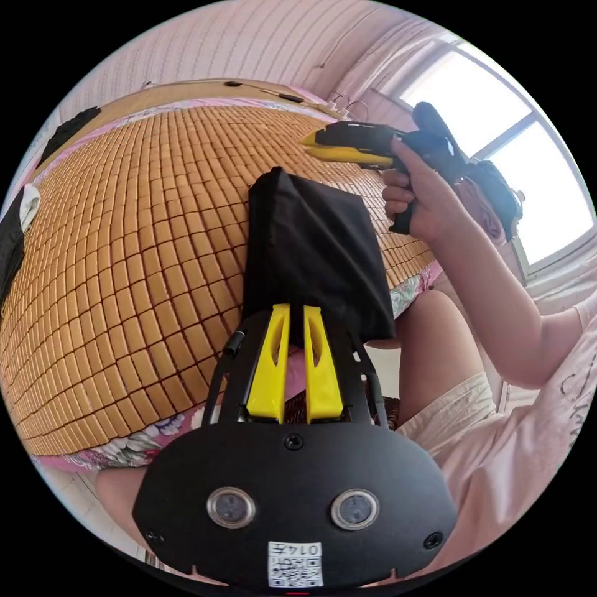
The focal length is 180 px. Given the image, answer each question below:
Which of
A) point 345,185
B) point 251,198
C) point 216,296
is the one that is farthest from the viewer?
point 345,185

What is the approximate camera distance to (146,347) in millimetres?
144

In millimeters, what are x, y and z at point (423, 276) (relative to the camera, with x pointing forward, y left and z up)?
(417, -347, 78)

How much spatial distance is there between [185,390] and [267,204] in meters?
0.26

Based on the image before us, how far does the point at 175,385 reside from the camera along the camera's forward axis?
0.15m

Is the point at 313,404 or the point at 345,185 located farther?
the point at 345,185

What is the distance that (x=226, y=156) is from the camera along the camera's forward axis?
269 millimetres

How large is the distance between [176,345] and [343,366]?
0.582 ft

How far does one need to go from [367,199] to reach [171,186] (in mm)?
457

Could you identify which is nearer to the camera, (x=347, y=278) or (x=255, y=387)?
(x=255, y=387)

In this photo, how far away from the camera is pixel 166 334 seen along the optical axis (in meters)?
0.16

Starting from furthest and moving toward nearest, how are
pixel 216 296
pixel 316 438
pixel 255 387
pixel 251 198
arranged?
pixel 251 198
pixel 216 296
pixel 255 387
pixel 316 438

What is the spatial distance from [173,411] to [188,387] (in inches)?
1.38

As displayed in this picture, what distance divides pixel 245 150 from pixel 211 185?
0.17 m

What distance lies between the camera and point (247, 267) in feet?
0.71

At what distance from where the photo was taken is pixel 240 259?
220mm

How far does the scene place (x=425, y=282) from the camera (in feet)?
1.41

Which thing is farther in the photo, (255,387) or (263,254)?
(263,254)

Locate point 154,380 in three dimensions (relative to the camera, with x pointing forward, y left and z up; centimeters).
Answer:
(13.9, 15.8, -8.3)

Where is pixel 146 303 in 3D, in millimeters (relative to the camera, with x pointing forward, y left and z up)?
(157, 179, 1)

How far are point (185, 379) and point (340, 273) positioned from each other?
241 mm

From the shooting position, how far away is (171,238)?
7.39 inches

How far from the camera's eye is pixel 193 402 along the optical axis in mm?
150
